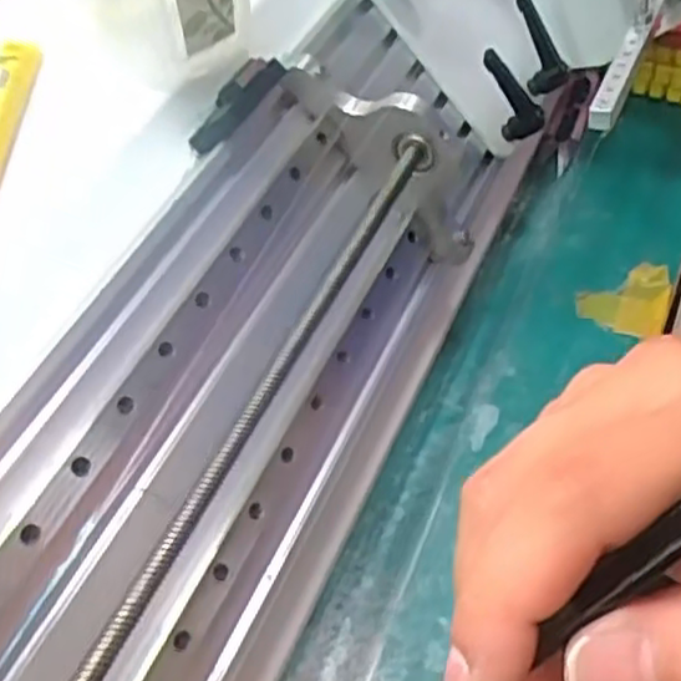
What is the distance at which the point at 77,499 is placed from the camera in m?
0.28

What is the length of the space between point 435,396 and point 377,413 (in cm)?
5.3

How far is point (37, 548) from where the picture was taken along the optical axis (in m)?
0.27

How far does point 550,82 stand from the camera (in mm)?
478

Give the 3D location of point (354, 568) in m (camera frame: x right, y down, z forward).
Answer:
(0.006, 0.096, 0.372)

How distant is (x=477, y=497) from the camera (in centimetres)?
19.2

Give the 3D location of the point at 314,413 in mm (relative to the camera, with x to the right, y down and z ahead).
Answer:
(-10, 28, 344)

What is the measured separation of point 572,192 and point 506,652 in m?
0.38

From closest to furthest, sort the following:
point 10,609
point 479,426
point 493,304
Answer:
point 10,609 → point 479,426 → point 493,304

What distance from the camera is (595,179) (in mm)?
503

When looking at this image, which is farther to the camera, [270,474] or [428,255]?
[428,255]

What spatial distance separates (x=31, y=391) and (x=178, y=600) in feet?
0.27

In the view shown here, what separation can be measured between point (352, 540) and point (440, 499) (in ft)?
0.14

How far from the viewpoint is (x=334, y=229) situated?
38.3 centimetres

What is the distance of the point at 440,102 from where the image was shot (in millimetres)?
452

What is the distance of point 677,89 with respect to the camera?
21.38 inches

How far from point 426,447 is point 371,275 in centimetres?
8.4

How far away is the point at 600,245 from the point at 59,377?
300 millimetres

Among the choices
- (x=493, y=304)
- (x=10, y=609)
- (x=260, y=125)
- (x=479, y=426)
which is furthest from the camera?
(x=493, y=304)

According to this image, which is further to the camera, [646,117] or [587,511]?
[646,117]

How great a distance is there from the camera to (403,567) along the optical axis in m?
0.37

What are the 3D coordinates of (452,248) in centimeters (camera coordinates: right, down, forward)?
(5.3, -4.3, 41.1)

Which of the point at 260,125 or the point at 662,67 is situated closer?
the point at 260,125
